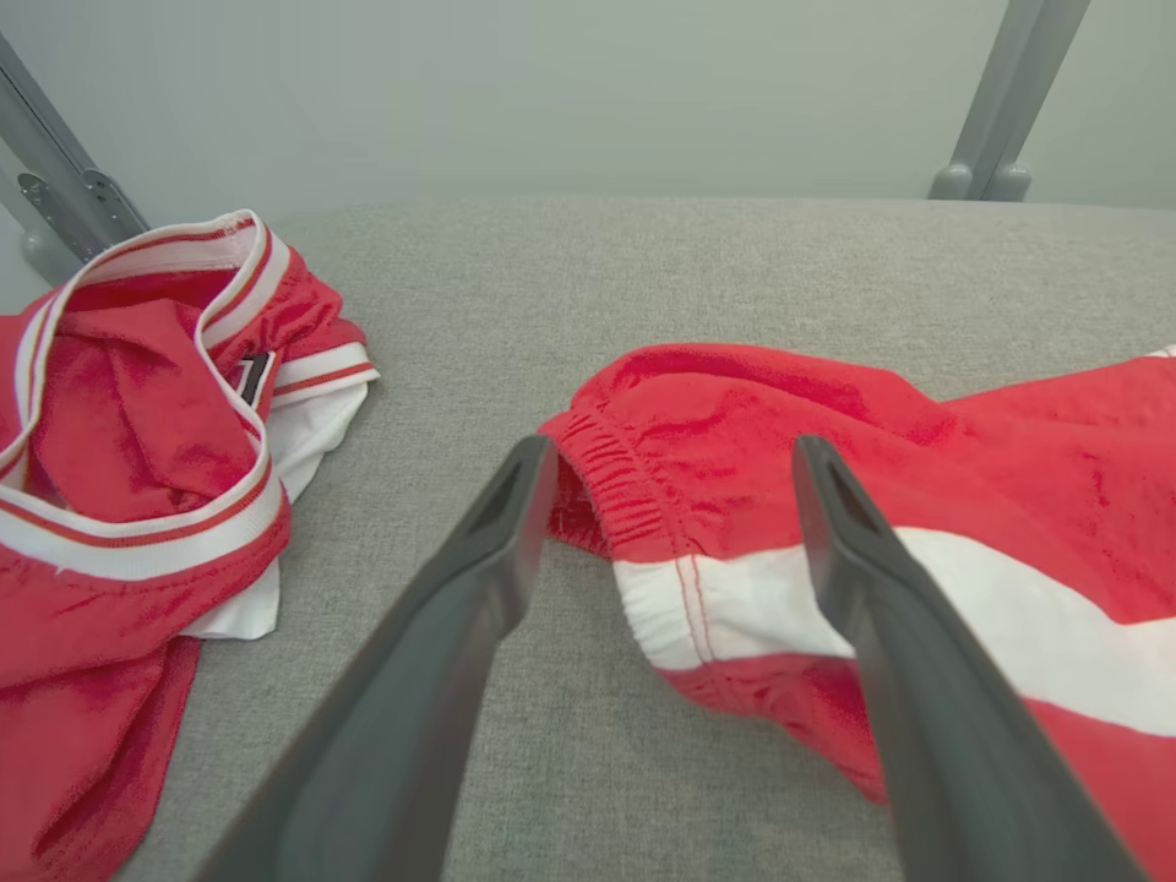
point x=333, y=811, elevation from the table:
14.4 centimetres
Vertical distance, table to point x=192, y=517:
3.9 centimetres
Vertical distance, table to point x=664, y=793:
0.0 centimetres
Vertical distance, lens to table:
20.8 centimetres
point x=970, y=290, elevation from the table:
0.0 centimetres
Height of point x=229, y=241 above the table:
6.4 centimetres
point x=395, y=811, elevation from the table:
14.1 centimetres
